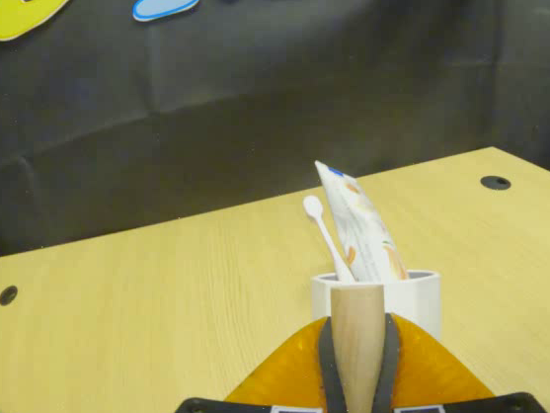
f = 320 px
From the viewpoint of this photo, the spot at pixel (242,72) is 51.2 centimeters away.
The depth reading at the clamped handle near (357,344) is 10.4 centimeters.
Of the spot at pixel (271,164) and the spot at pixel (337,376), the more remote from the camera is the spot at pixel (271,164).
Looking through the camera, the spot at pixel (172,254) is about 51.2 centimeters away.
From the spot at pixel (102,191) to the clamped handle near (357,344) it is 61.9 centimeters.
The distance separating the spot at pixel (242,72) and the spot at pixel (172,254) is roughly 37.0 centimeters.
